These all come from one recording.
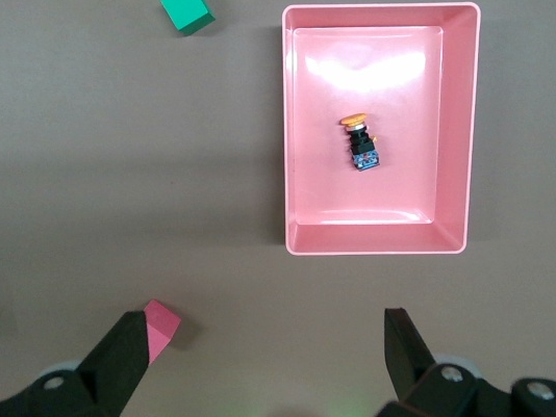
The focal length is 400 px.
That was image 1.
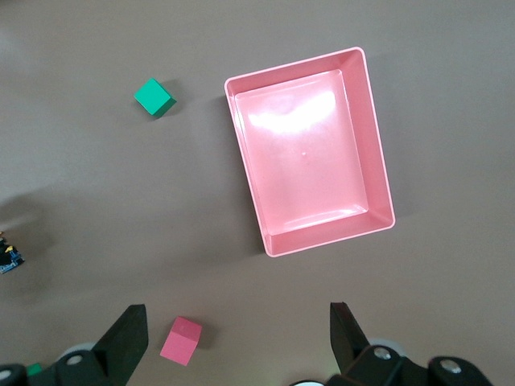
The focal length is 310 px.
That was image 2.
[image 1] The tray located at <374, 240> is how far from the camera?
0.576m

